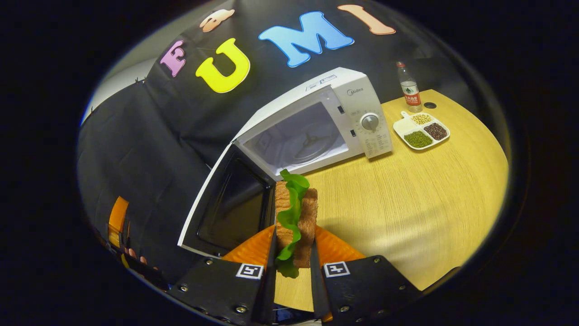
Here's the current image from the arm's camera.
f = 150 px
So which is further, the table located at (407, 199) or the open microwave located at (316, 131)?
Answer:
open microwave
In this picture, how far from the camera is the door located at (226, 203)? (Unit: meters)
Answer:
0.272
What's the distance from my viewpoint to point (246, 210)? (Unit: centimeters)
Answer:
31.4
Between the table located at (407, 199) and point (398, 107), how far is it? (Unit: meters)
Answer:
0.445
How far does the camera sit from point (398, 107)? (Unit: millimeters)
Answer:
422
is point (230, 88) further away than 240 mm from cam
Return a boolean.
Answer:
True
